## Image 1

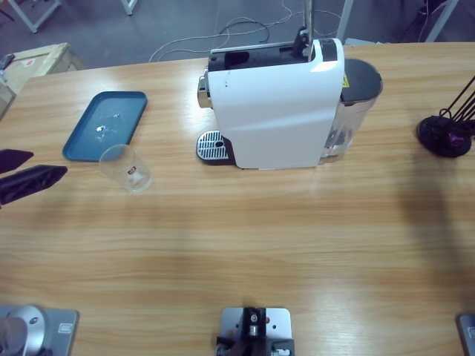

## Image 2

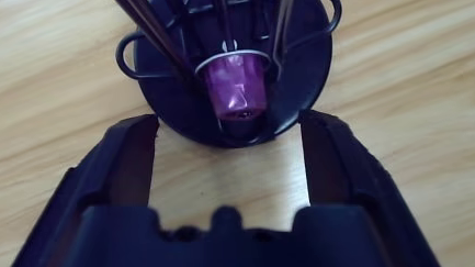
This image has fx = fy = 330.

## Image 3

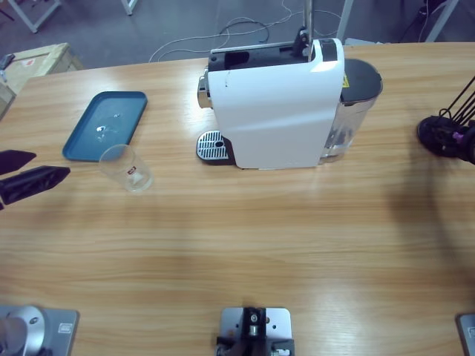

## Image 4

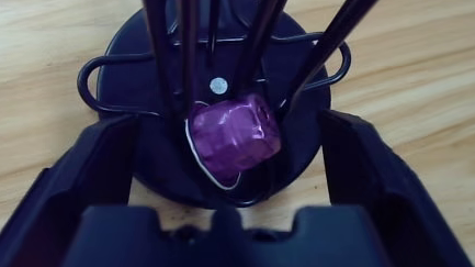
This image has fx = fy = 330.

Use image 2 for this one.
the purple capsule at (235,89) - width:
1 inch.
